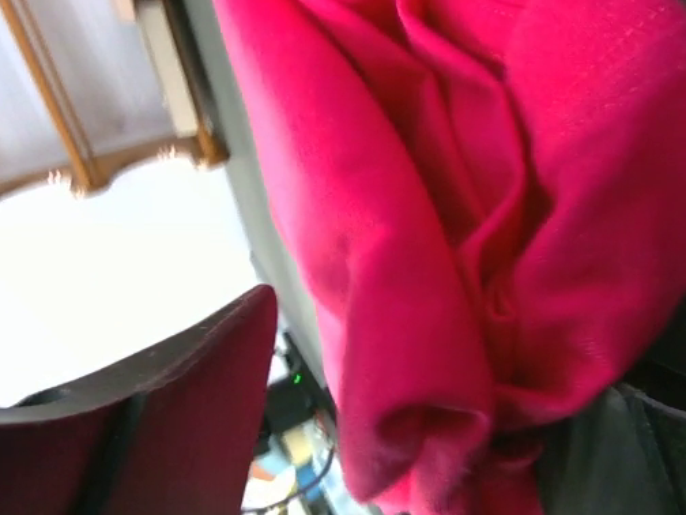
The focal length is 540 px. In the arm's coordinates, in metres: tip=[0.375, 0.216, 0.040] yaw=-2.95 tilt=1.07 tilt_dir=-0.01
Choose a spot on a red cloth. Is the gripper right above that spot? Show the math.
Red cloth: pixel (479, 89)
Going straight down, the gripper lands at: (477, 260)
Gap right in the image ≈ 0.019 m
Gap up in the image ≈ 0.069 m
Image right, in the arm's axes = (cos(yaw), sin(yaw)) = (cos(-2.95), sin(-2.95)) = (-0.982, -0.190)
Image up, in the arm's axes = (-sin(yaw), cos(yaw)) = (0.190, -0.982)
Move = gap right · image right + gap up · image up = 0.019 · (-0.982, -0.190) + 0.069 · (0.190, -0.982) = (-0.006, -0.071) m
Target = tip + move = (0.375, 0.216) + (-0.006, -0.071) = (0.369, 0.145) m
Distance to move = √((-0.006)² + (-0.071)²) = 0.071 m
Lined up (within 0.02 m)? 0.071 ≥ 0.02, so no
